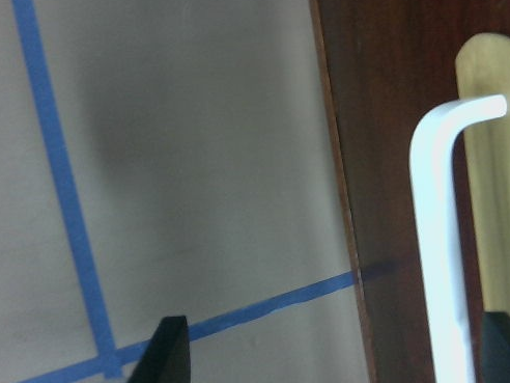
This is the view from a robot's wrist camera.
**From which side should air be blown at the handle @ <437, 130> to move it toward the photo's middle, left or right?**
Right.

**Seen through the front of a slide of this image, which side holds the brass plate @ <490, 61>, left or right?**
Right.

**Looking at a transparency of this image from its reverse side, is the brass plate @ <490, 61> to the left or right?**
Left.

